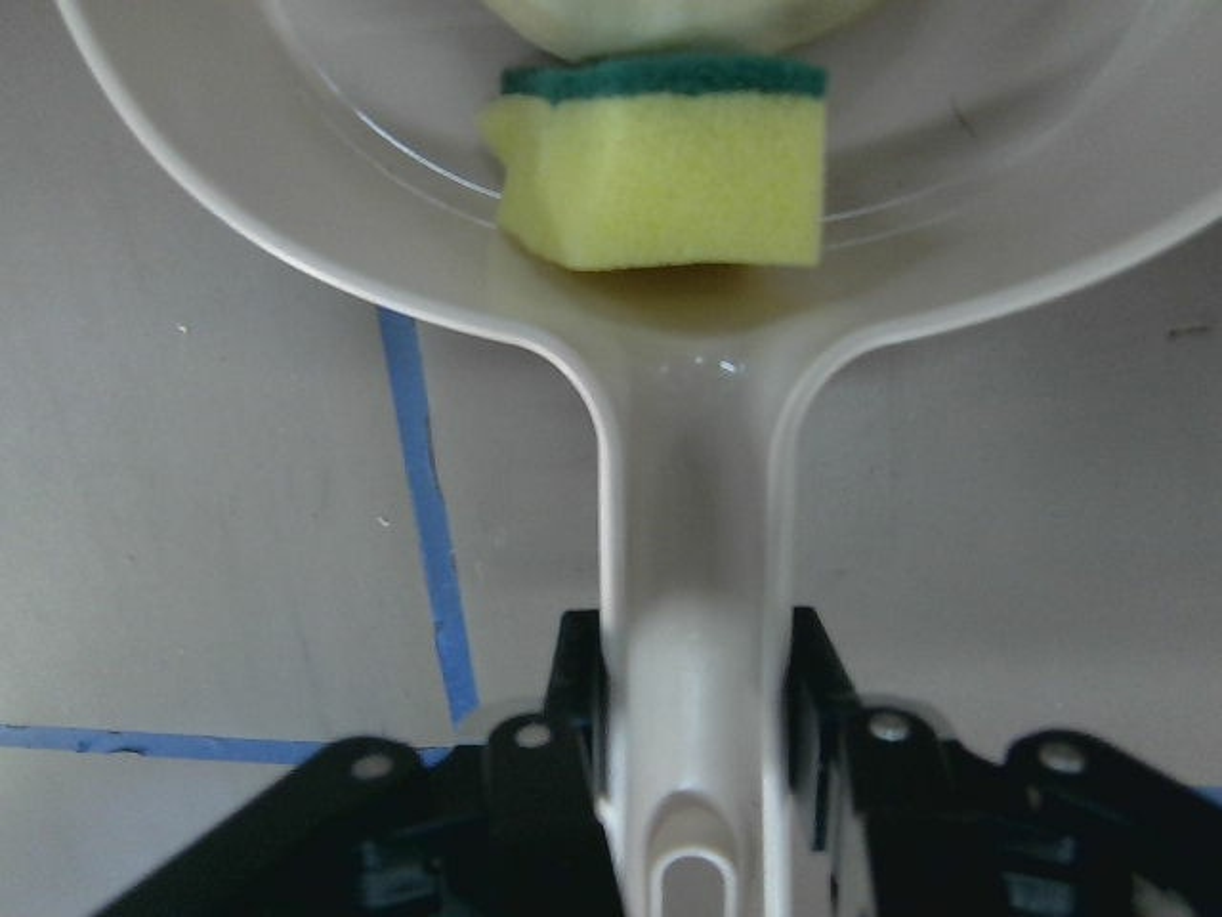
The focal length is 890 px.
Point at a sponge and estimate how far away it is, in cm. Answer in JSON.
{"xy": [659, 182], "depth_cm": 15.4}
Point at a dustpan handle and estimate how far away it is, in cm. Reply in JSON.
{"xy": [688, 648], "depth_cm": 15.1}
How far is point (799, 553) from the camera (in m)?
0.248
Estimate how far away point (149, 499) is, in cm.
27.0
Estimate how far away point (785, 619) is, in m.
0.149
